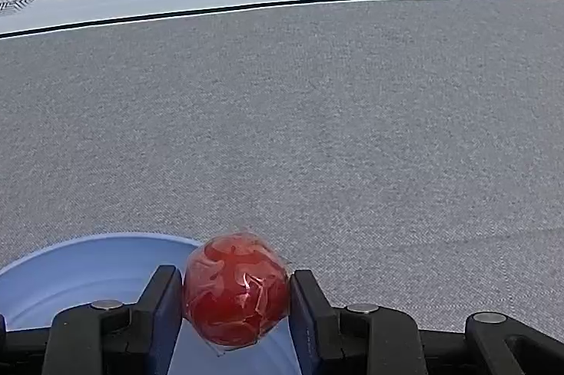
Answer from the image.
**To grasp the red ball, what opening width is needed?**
2.8 centimeters.

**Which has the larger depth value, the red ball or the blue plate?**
The blue plate.

